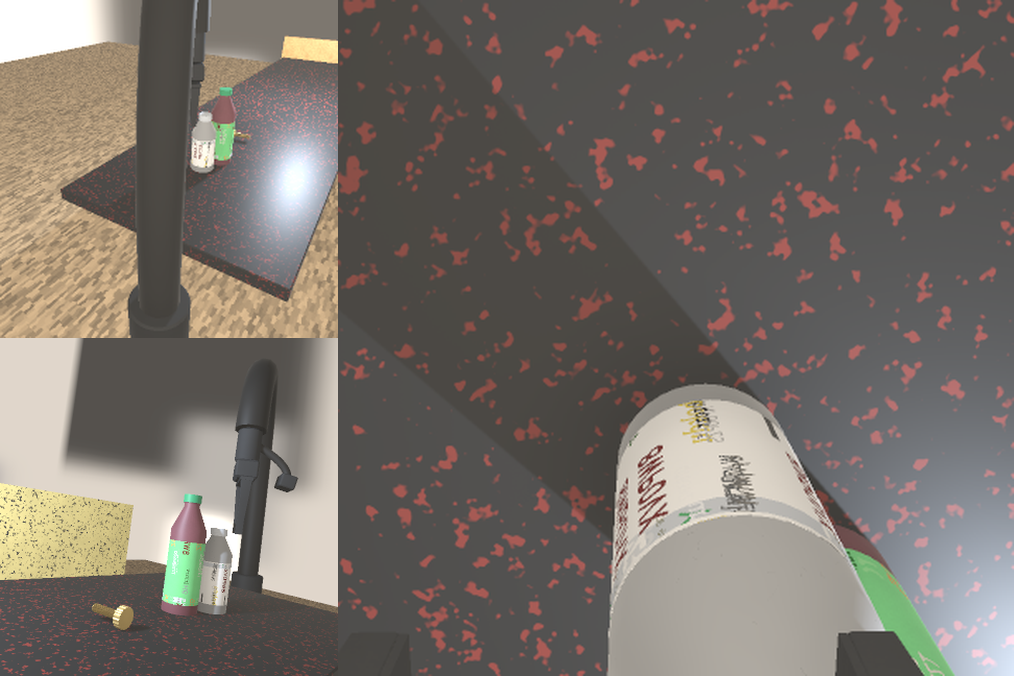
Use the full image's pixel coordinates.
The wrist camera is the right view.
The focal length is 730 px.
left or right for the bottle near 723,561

Right.

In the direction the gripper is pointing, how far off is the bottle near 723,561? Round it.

About 4 cm.

